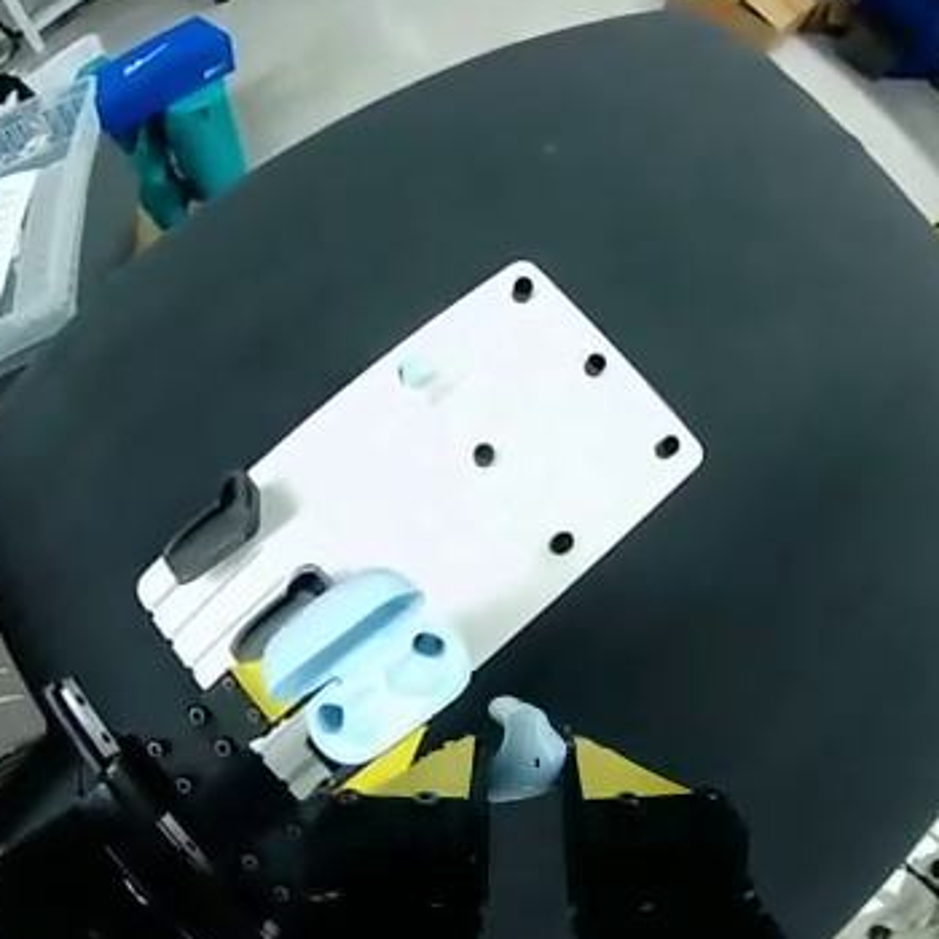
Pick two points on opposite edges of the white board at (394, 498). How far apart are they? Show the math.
Real size ~ 15.8 cm
Opposite edges: (320, 411), (511, 636)
Size in the image = sqrt((511 - 320)**2 + (636 - 411)**2) = 295 px
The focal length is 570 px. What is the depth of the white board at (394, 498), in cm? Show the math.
Depth = focal length * real size / size in the image = 570 * 15.8 / 295 = 30.5 cm
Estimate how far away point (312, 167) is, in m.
0.308
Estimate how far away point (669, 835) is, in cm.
7.9
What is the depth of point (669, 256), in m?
0.329
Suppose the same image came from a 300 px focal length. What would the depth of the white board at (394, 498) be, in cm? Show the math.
Depth = focal length * real size / size in the image = 300 * 15.8 / 295 = 16.1 cm
